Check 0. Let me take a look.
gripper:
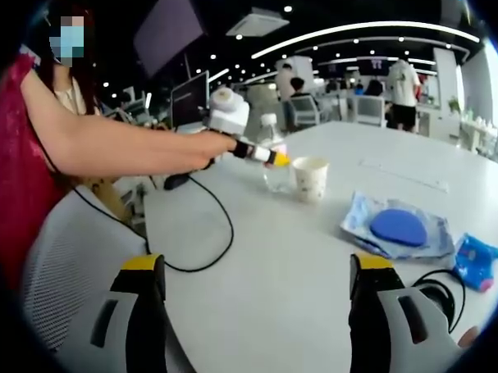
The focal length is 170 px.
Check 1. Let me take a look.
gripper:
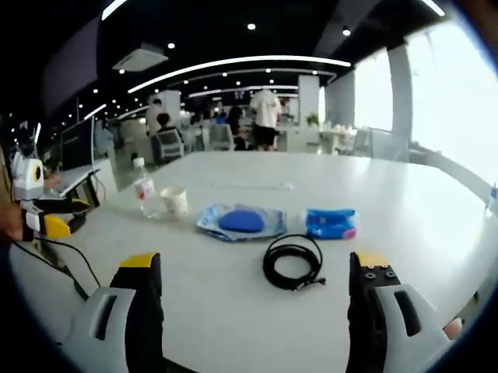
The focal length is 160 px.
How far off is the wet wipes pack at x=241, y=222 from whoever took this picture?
38.8 cm
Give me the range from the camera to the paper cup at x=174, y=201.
38.2 cm
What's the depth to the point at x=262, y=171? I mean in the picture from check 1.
76.6 cm
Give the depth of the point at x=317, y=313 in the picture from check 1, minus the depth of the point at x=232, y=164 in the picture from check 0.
-46.3 cm
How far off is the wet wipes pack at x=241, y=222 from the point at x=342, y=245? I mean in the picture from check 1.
24.2 cm
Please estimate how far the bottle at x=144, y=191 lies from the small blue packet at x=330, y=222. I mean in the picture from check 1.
49.0 cm
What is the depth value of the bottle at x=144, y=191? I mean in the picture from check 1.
38.7 cm
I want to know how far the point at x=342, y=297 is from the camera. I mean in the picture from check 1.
19.2 cm
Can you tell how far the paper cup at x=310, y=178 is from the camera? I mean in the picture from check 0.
30.5 cm
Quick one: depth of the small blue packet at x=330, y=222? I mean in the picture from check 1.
35.6 cm
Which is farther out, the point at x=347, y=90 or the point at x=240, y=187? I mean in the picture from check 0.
the point at x=347, y=90
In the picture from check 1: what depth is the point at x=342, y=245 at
30.6 cm
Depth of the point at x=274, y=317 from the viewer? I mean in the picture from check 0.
16.3 cm
